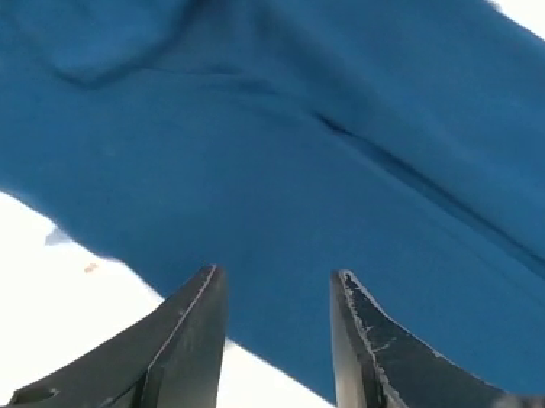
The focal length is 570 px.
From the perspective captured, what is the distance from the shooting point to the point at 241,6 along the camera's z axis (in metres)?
0.25

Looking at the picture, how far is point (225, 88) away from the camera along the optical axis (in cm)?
24.2

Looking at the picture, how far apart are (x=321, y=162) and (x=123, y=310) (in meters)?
0.10

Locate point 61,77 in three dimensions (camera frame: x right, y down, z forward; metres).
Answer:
(-0.082, -0.050, 0.224)

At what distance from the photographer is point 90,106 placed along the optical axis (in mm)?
229

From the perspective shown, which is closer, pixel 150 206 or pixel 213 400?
pixel 213 400

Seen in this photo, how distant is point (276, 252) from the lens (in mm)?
245

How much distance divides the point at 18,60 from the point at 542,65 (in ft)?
0.79

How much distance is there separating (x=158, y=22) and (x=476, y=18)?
6.06 inches

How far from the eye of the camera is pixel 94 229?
0.23 m

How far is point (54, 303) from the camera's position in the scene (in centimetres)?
23.4

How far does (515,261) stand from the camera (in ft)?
0.87

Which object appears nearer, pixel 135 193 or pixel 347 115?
pixel 135 193

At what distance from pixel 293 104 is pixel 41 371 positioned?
5.95 inches

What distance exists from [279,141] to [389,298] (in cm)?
8.6

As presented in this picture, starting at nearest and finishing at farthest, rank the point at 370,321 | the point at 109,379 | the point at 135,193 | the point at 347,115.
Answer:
the point at 109,379 → the point at 370,321 → the point at 135,193 → the point at 347,115

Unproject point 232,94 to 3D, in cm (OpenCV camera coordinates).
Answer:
(-1.7, -4.7, 24.3)

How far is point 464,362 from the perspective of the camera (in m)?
0.26

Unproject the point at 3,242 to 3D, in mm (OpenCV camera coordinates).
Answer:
(-107, 15, 232)

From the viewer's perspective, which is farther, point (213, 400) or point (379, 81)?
point (379, 81)

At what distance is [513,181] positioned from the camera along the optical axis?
0.27m

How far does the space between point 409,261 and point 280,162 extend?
0.242 feet

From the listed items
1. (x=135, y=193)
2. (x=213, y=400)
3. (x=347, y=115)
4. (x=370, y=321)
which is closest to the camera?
(x=370, y=321)
